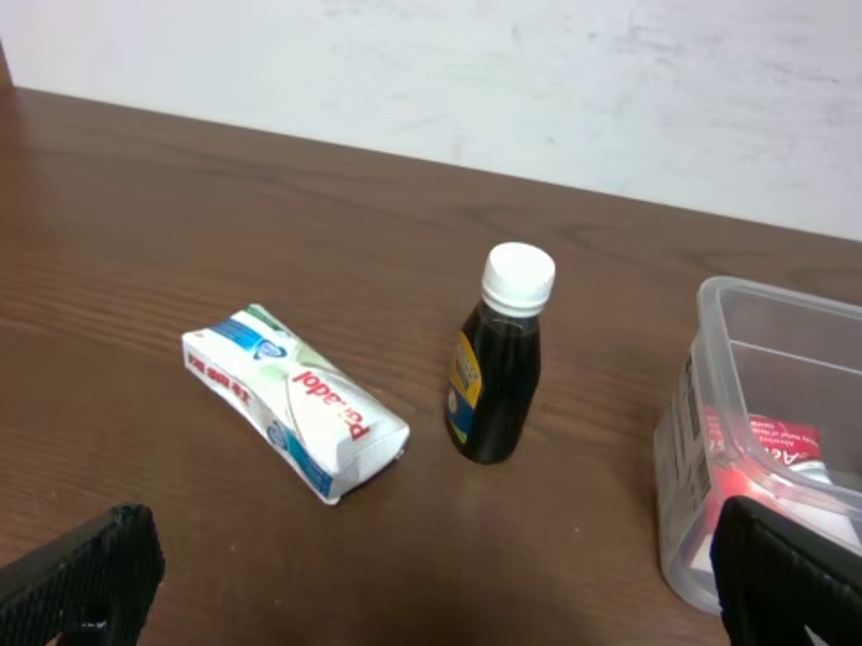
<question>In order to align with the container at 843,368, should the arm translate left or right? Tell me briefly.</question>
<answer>The lateral correction needed for the container at 843,368 is to the right.</answer>
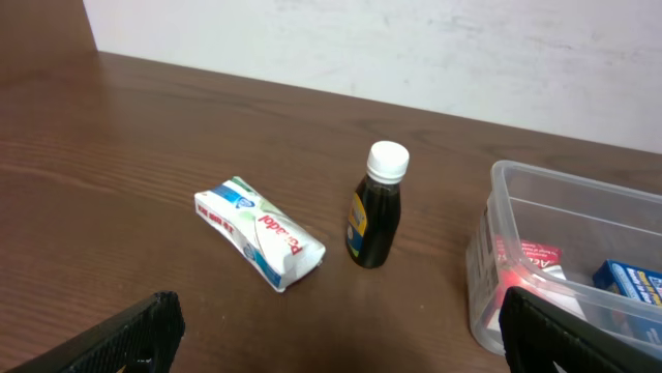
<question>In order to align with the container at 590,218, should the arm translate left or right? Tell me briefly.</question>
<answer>The lateral correction needed for the container at 590,218 is to the right.</answer>
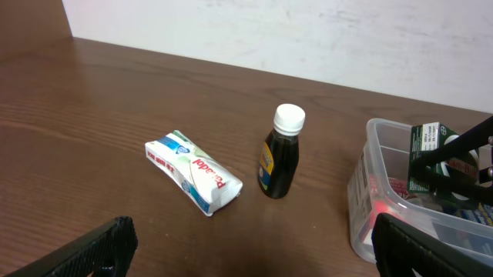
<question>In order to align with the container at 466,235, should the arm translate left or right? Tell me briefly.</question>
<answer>The lateral correction needed for the container at 466,235 is to the right.</answer>
